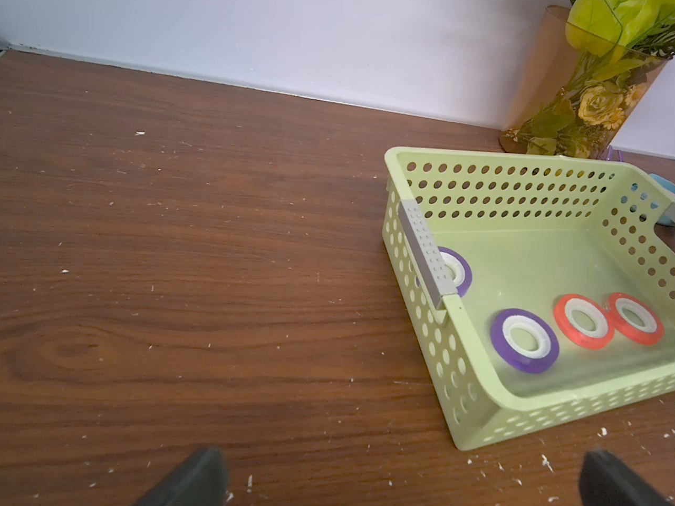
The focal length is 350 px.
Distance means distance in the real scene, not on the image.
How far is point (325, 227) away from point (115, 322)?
165 millimetres

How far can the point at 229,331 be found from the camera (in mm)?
260

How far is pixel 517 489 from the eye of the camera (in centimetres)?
19.9

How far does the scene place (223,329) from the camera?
0.260 meters

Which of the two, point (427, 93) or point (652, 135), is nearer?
point (427, 93)

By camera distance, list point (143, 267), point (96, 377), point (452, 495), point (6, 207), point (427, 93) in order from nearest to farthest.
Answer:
point (452, 495)
point (96, 377)
point (143, 267)
point (6, 207)
point (427, 93)

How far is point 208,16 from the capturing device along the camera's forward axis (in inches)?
18.89

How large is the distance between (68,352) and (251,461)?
4.98 inches

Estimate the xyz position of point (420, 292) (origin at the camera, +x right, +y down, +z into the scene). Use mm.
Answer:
(60, 27, 244)

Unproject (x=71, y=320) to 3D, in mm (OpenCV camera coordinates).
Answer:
(-161, 40, 258)

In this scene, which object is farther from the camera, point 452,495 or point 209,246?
point 209,246

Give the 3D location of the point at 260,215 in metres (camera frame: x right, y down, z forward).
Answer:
(-0.065, -0.031, 0.343)

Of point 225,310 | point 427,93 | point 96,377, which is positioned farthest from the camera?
point 427,93

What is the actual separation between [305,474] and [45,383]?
152 millimetres

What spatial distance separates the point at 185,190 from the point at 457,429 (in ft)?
0.976

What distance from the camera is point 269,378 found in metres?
0.238

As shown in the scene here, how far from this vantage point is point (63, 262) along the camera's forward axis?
0.288 metres

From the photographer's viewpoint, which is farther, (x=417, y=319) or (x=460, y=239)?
(x=460, y=239)

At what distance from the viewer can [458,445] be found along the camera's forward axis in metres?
0.208

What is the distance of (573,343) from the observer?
274mm

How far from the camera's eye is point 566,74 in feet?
1.330

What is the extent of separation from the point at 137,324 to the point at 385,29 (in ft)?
1.443

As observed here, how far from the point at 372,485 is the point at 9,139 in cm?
41.3
